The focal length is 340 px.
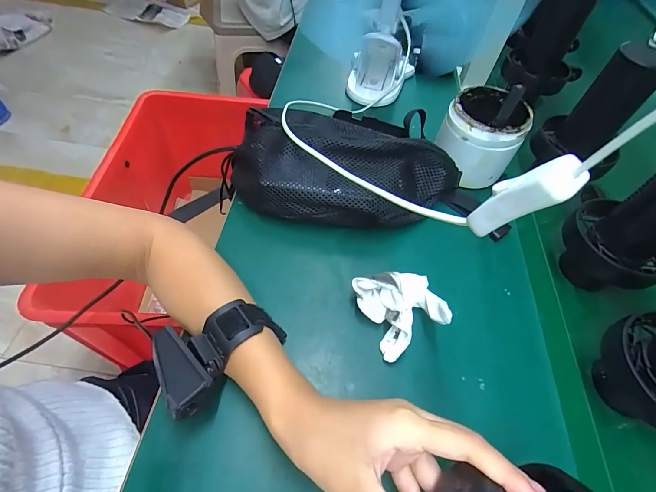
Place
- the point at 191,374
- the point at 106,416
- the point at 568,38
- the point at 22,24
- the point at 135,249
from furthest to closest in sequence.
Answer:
1. the point at 22,24
2. the point at 568,38
3. the point at 106,416
4. the point at 135,249
5. the point at 191,374

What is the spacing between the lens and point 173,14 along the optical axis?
5.836ft

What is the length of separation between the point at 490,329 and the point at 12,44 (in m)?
2.107

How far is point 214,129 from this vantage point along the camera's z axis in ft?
2.779

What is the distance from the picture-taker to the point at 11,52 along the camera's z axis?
1.468m

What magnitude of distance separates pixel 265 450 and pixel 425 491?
0.124m

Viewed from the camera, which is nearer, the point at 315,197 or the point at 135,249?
the point at 135,249

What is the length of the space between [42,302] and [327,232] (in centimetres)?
44.0

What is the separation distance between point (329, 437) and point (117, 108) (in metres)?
1.660

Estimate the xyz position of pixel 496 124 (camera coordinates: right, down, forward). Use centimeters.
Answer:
(18.0, -13.0, 36.5)

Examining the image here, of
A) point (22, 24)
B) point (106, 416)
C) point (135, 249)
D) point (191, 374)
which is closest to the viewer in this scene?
point (191, 374)

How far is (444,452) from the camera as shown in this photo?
0.188 metres

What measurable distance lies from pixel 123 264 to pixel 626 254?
464mm

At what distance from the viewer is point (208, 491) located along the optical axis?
0.836ft

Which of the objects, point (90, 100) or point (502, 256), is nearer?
point (502, 256)

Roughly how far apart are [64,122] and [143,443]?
1.598 metres

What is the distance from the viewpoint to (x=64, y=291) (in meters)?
0.511

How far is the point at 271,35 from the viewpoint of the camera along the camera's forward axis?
109.3 centimetres

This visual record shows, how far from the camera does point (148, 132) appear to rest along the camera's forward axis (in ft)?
2.839

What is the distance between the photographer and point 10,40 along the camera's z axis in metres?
1.456

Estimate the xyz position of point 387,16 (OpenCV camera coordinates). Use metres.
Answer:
(0.117, -0.453, 0.675)

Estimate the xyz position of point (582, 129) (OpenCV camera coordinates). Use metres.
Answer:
(0.299, -0.137, 0.402)

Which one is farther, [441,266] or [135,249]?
[441,266]
